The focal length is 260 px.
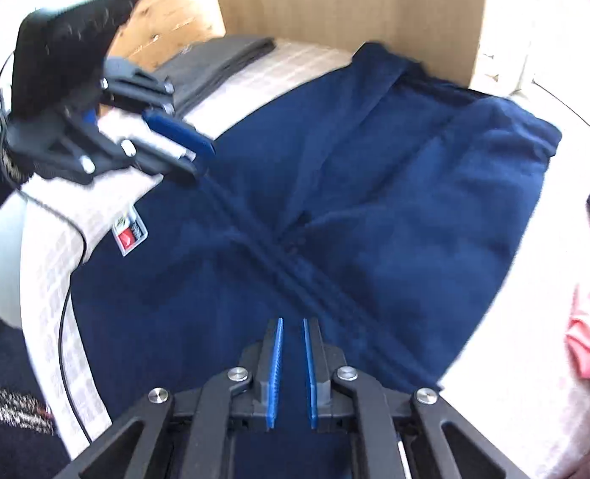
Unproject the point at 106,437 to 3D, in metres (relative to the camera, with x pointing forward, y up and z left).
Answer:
(0.042, -0.055, 0.053)

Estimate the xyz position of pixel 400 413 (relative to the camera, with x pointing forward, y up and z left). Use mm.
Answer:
(63, -53, -33)

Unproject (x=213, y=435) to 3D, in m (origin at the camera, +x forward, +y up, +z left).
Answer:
(0.051, -0.051, 0.021)

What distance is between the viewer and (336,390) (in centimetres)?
7.6

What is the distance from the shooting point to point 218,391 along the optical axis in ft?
0.227

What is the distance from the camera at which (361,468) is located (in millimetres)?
43

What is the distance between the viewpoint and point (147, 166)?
0.506ft

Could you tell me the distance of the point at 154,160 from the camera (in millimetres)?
158

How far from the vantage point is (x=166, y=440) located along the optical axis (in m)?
0.050

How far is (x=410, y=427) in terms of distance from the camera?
5.9 cm

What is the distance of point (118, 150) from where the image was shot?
13.2cm

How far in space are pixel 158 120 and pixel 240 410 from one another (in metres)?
0.187

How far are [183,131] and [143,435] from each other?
0.623 ft

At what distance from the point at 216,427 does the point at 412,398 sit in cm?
6.1

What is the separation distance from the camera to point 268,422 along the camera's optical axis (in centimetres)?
6.5

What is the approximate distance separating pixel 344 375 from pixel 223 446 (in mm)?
47
